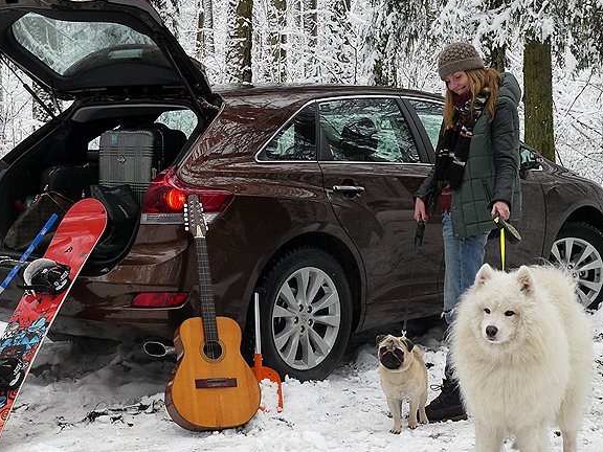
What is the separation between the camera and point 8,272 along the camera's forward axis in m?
4.84

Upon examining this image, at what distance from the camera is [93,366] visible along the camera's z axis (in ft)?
18.0

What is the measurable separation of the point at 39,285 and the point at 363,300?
2017 mm

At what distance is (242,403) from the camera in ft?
14.2

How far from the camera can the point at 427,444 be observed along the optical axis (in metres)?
4.22

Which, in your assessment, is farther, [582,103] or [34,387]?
[582,103]

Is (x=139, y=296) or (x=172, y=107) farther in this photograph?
(x=172, y=107)

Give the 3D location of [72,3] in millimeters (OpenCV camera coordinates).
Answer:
(-1142, -1110, 4107)

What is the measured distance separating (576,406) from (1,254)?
136 inches

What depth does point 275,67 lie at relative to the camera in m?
19.3

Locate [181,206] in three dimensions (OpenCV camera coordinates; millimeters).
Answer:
(-637, -103, 4364)

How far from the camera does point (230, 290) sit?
456cm

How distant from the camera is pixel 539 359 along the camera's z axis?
337cm

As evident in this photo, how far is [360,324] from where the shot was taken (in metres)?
5.34

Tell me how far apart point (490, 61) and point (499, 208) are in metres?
4.34

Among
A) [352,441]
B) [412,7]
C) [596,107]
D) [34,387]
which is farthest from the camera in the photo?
[596,107]

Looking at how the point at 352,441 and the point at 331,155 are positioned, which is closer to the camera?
the point at 352,441

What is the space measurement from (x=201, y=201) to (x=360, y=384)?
166 centimetres

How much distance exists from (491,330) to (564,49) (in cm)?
568

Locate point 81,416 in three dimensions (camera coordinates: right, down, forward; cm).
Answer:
(-124, 107, 459)

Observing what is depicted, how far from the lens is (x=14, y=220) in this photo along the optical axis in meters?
5.42

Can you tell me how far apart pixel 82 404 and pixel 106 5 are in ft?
7.42

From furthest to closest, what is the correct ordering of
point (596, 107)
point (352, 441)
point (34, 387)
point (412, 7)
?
point (596, 107) → point (412, 7) → point (34, 387) → point (352, 441)
